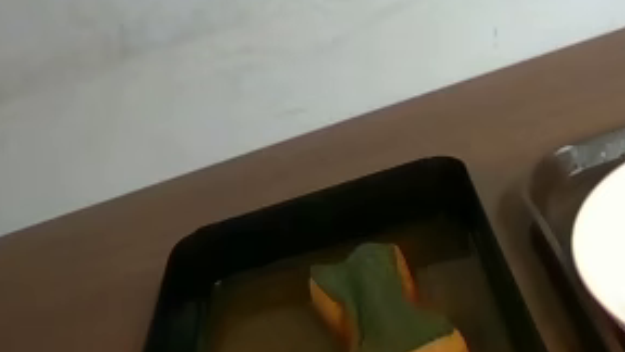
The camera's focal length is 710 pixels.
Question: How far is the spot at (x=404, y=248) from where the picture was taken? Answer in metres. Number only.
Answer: 0.426

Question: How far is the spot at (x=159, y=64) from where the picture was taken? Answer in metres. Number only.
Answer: 0.611

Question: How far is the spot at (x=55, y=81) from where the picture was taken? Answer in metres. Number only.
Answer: 0.617

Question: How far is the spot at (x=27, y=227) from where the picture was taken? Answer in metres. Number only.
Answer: 0.680

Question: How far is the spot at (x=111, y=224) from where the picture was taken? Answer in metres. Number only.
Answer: 0.616

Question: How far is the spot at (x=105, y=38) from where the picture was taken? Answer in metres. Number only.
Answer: 0.601

